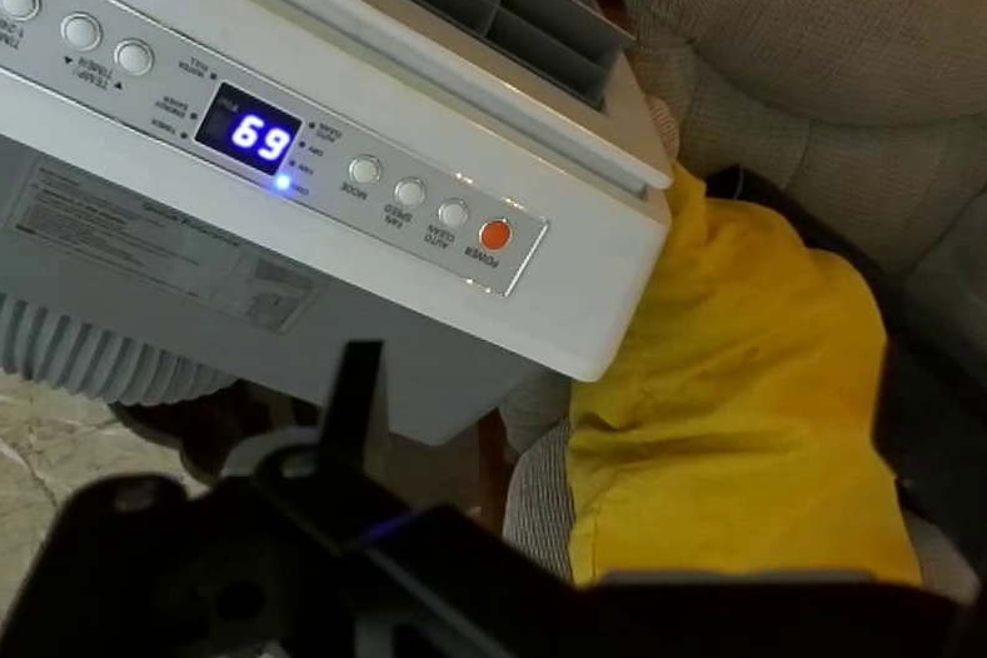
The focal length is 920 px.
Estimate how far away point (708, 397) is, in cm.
64.2
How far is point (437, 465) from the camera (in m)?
1.69
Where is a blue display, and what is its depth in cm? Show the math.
Location: (250, 131)
Endpoints: (207, 110), (287, 149)
Size in pixels = √((287 − 207)² + (149 − 110)²) = 89 px
Real size ≈ 3.9 cm
Depth = focal length × real size / size in pixels = 920 × 3.9 / 89 = 40.3 cm
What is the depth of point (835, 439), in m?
0.64
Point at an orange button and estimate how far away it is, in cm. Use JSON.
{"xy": [494, 232], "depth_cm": 47.5}
